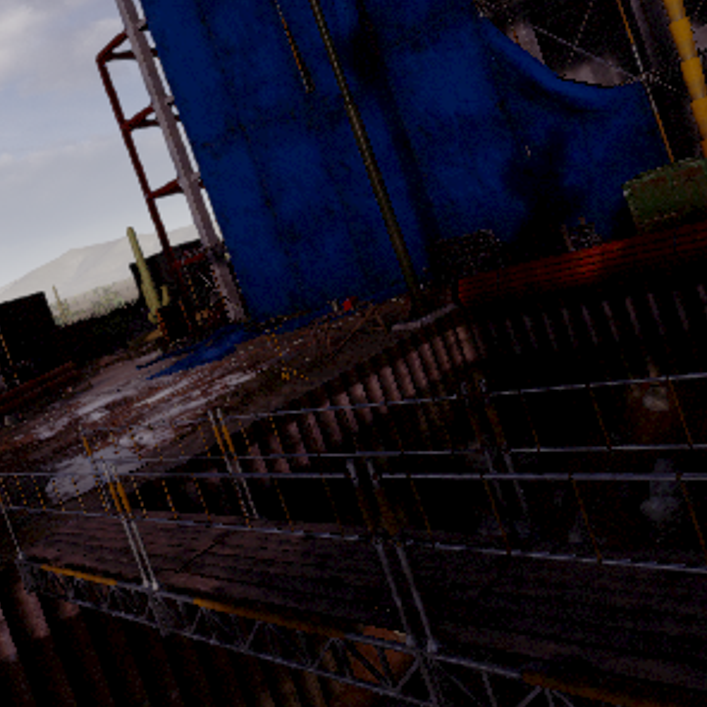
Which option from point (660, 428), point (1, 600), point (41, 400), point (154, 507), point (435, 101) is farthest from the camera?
point (41, 400)

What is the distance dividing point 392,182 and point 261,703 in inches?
685

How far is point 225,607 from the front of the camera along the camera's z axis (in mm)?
7733

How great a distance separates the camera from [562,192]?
22.3 m

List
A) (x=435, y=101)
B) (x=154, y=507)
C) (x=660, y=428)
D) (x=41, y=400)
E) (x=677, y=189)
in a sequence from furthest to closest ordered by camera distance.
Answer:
(x=41, y=400) → (x=435, y=101) → (x=677, y=189) → (x=660, y=428) → (x=154, y=507)

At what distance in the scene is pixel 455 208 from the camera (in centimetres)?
2519

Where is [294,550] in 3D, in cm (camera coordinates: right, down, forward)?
(-59, 195, 824)

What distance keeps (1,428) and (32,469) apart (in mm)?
11285

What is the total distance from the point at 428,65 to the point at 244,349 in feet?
37.4

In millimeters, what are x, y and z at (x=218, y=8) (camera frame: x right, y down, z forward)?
(-5414, -14029, 29111)

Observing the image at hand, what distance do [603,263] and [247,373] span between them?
9.91m

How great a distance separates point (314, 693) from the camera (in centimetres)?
1524

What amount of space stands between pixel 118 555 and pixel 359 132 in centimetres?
1233

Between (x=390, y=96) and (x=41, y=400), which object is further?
(x=41, y=400)

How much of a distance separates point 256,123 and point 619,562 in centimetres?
2826

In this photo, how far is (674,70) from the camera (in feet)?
62.5

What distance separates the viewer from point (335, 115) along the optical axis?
1068 inches

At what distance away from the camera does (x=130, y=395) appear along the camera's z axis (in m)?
25.9

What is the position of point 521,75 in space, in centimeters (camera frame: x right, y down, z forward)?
(492, -816, 2128)

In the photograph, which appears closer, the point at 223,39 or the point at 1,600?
the point at 1,600

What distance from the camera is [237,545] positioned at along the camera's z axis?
898 centimetres

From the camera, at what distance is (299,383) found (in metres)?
17.3

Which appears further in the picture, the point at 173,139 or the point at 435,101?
the point at 173,139
